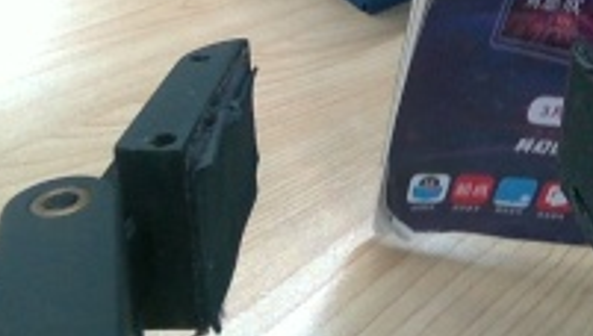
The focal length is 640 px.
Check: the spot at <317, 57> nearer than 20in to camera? Yep.
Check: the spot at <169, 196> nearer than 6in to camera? Yep.
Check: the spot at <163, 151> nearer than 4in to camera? Yep.
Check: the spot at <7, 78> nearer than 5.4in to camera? Nope.
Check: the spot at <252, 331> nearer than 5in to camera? Nope.
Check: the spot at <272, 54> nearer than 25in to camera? Yep.
